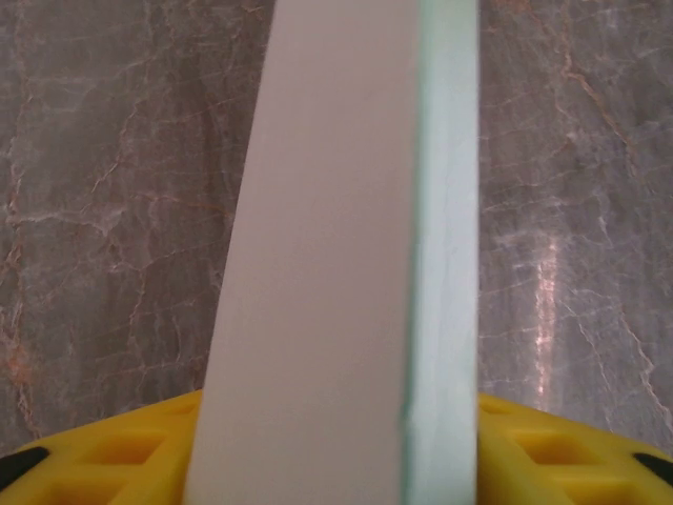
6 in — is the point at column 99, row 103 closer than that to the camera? No.
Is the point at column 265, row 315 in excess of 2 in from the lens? Yes.
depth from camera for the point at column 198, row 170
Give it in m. 0.186 m.
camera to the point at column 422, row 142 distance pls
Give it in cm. 7.4 cm.
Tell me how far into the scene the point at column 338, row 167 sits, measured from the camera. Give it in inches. 2.9 in.
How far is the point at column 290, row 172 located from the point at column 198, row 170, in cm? 12.4 cm.
